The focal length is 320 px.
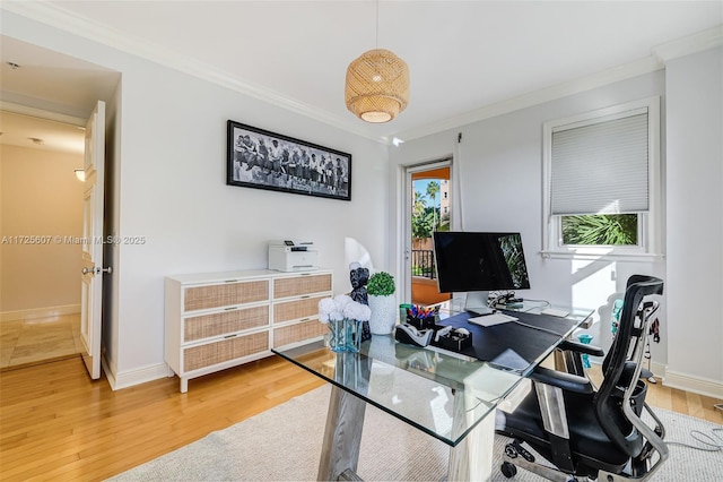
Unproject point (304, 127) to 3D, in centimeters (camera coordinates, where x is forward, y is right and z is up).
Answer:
(358, -64, 128)

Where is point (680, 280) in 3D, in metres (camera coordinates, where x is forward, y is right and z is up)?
(2.41, 2.42, -0.30)

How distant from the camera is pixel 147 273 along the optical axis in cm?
253

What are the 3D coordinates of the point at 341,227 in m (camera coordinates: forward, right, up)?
(3.99, -0.25, 0.16)

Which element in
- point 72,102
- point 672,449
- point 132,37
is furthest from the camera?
point 72,102

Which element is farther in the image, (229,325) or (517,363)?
(229,325)

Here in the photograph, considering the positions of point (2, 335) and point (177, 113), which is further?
point (2, 335)

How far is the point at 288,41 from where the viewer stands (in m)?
2.41

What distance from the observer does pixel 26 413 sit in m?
2.05

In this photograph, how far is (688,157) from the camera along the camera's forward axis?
2.38 meters

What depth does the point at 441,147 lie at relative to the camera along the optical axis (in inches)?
159

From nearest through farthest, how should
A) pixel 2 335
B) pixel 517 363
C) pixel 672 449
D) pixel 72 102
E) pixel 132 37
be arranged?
pixel 517 363
pixel 672 449
pixel 132 37
pixel 72 102
pixel 2 335

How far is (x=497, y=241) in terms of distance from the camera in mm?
2260

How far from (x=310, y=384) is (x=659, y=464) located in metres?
2.07

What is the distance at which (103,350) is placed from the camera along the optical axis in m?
2.92

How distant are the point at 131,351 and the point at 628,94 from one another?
15.1ft

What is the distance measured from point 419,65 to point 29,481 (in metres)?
3.56

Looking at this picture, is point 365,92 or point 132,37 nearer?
point 365,92

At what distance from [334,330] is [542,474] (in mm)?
1070

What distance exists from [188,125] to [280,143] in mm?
870

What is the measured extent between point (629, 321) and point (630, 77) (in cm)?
273

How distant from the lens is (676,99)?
2438mm

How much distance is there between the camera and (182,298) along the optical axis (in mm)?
2336
